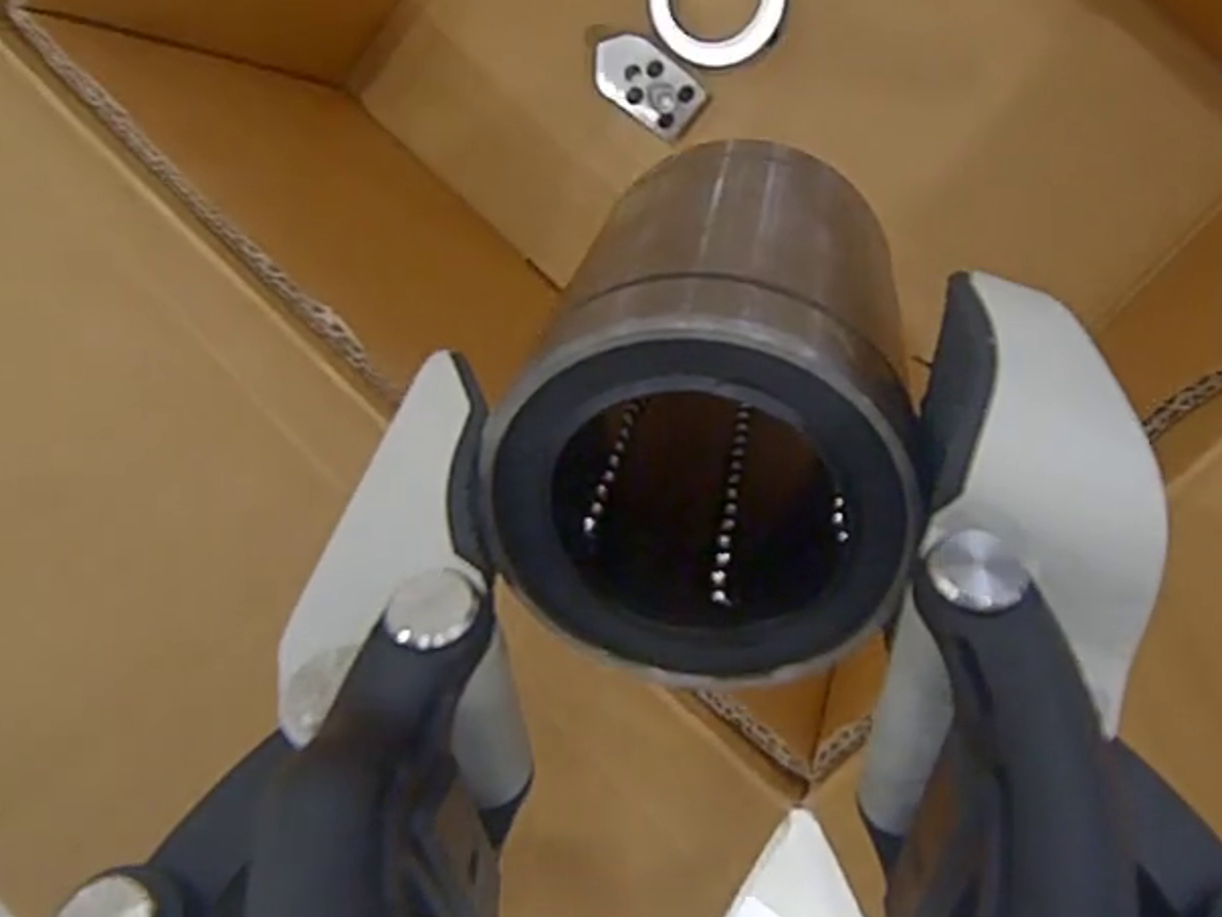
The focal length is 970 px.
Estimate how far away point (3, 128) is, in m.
0.240
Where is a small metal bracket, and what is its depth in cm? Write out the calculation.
Position in the image: (645, 81)
Edges: (594, 46), (696, 118)
Size in pixels = √((696 − 594)² + (118 − 46)²) = 125 px
True size ≈ 4.5 cm
Depth = focal length × true size / size in pixels = 970 × 4.5 / 125 = 34.9 cm
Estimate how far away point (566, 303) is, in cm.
11.2
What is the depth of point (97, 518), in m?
0.198
